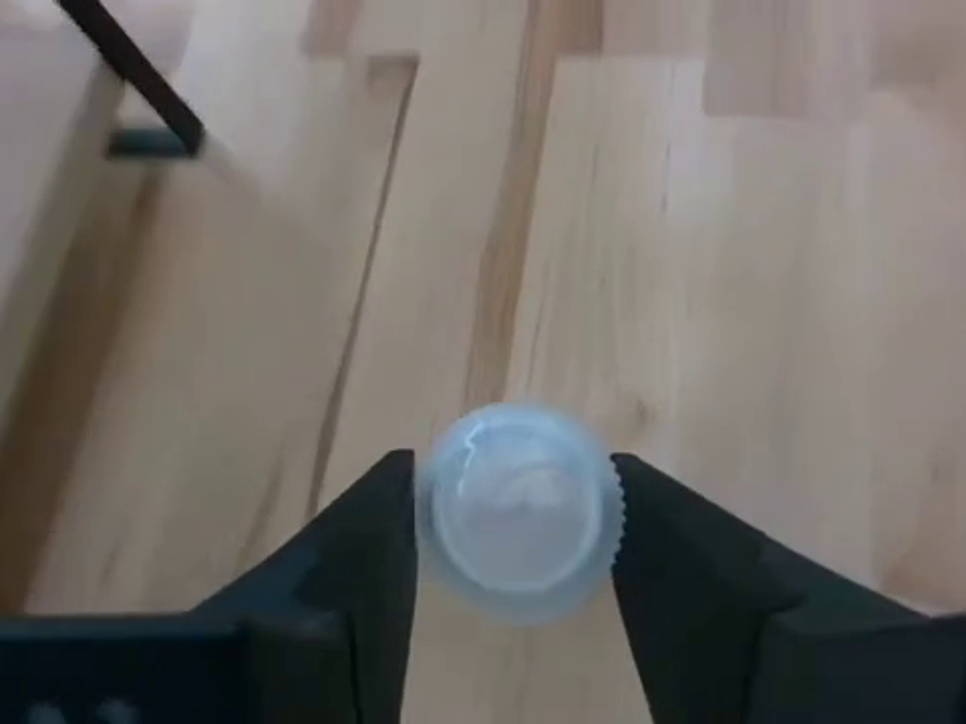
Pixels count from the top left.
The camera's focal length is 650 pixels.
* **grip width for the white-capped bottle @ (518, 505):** 3.1 cm.
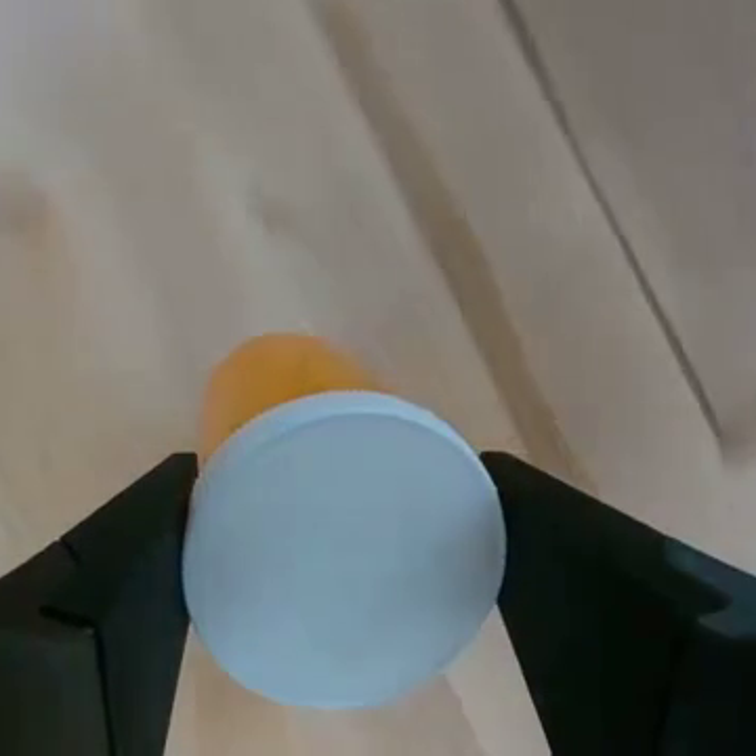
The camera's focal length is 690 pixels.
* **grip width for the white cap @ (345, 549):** 4.1 cm.
